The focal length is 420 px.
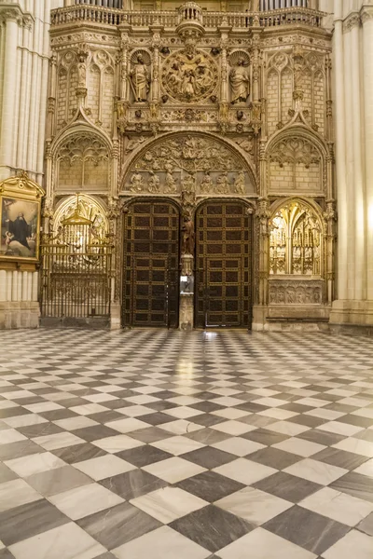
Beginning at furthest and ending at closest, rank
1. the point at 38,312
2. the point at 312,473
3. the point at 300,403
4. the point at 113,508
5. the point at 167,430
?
the point at 38,312, the point at 300,403, the point at 167,430, the point at 312,473, the point at 113,508

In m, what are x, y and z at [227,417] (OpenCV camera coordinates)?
(0.41, 1.35, 4.14)

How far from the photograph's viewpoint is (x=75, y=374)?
6.14 m

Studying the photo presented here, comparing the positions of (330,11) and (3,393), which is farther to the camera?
(330,11)

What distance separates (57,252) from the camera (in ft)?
48.7

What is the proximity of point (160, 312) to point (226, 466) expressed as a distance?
12504 mm

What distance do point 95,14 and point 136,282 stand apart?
405 inches

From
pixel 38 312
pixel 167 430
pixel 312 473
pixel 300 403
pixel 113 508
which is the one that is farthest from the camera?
pixel 38 312

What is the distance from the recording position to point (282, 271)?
15.7 metres

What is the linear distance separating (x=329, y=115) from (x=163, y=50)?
6.70 meters

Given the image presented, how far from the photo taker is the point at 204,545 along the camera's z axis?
6.64ft

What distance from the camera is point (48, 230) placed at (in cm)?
1530

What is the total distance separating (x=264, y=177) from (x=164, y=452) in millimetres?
13730

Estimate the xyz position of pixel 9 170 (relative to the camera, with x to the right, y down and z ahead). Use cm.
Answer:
(-589, -365, 1413)

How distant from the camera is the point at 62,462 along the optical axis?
2994mm

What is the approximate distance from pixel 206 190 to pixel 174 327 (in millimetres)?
5202

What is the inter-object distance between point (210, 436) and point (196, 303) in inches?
467

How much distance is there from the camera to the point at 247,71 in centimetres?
1603

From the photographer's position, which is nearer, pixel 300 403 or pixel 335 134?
pixel 300 403

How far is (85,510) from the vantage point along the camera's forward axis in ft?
7.65

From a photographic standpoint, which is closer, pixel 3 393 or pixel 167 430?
pixel 167 430

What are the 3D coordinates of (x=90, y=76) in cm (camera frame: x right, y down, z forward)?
(-359, -761, 1591)

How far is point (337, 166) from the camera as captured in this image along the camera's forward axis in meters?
15.2
